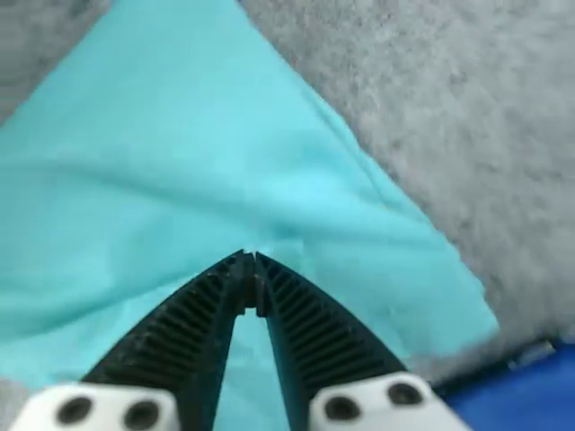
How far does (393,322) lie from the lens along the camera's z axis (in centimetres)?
16.8

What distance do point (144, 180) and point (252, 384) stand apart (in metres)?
0.102

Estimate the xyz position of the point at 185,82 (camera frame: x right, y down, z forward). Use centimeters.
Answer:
(-3.3, -4.4, 14.1)

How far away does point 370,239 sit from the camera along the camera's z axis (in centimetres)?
15.8

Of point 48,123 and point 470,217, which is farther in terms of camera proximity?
point 470,217

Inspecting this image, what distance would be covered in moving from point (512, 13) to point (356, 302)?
122mm

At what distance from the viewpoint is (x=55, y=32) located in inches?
5.46

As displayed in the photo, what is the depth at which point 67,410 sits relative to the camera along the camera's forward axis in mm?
73

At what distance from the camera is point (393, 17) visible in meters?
0.145

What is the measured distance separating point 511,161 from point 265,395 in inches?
5.68

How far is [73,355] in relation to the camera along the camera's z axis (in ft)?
0.503

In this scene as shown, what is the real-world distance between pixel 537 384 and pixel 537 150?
94 millimetres

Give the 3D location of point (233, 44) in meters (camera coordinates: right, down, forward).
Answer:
(-0.017, -0.056, 0.138)

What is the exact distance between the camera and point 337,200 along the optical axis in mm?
153

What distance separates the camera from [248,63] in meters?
0.140

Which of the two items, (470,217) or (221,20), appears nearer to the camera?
(221,20)

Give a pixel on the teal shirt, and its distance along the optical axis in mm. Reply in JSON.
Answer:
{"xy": [162, 180], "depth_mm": 145}

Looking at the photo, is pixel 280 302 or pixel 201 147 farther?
pixel 201 147
